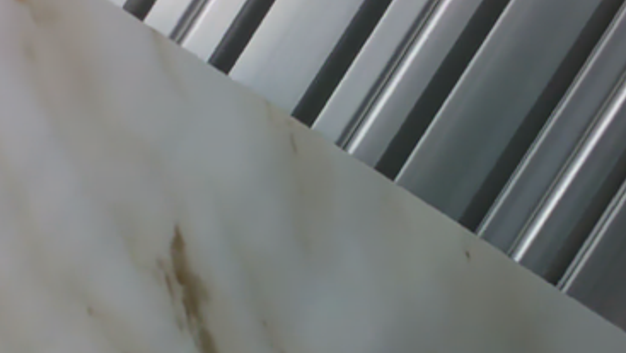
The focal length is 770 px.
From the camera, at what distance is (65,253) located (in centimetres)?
30.4

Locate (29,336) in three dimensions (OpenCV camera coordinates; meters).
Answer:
(-0.111, 0.063, 0.303)

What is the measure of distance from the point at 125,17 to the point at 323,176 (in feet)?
0.330

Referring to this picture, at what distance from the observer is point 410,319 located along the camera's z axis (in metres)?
0.304

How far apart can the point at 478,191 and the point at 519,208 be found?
18 mm

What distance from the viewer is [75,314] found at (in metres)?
0.303

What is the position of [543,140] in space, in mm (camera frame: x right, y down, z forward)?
(92, -14, 307)

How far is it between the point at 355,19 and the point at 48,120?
12.8cm

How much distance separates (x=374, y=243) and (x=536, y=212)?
66mm

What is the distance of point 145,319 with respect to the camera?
0.994 ft

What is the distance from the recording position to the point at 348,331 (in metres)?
0.303

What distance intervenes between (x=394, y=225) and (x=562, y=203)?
2.64 inches

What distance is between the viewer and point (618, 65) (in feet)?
1.011

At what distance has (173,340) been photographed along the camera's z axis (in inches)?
11.92

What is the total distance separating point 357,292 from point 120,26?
141mm

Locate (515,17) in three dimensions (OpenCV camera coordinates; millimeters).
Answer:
(81, -63, 309)

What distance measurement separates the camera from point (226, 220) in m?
0.305

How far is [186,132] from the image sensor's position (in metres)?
0.306
